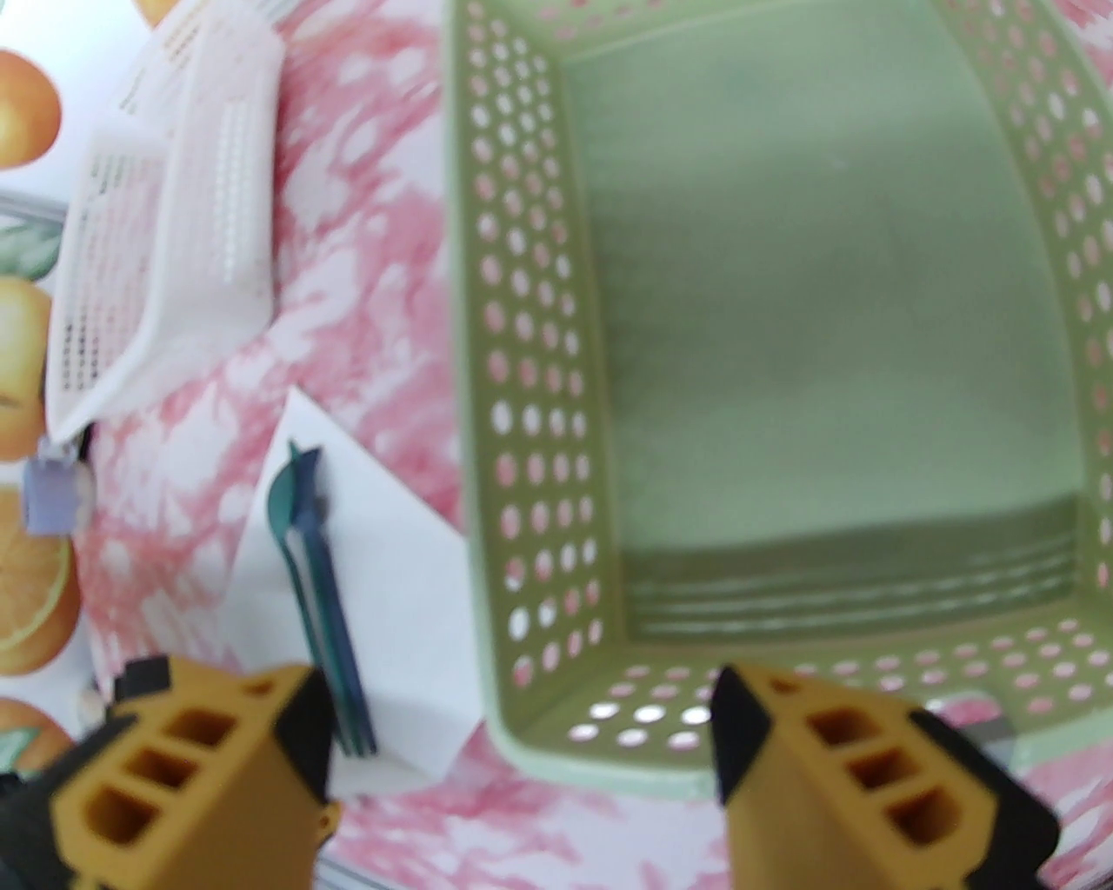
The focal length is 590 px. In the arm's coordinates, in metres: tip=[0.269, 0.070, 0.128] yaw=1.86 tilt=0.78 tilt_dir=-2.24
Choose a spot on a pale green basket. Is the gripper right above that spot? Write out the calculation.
Pale green basket: at (512, 435)
Spot straight below the gripper: (700, 594)
Offset right in the picture ≈ -0.040 m
Offset up in the picture ≈ 0.055 m
Picture right, in the arm's axes = (cos(yaw), sin(yaw)) = (cos(1.86), sin(1.86)) = (-0.285, 0.958)
Picture up, in the arm's axes = (-sin(yaw), cos(yaw)) = (-0.958, -0.285)
Move = offset right * picture right + offset up * picture up = -0.040 * (-0.285, 0.958) + 0.055 * (-0.958, -0.285) = (-0.041, -0.054) m
Goal = tip + move = (0.269, 0.070) + (-0.041, -0.054) = (0.228, 0.016) m
Length of the move = sqrt((-0.041)^2 + (-0.054)^2) = 0.068 m
Lined up (within 0.02 m)? 0.068 >= 0.02, so no
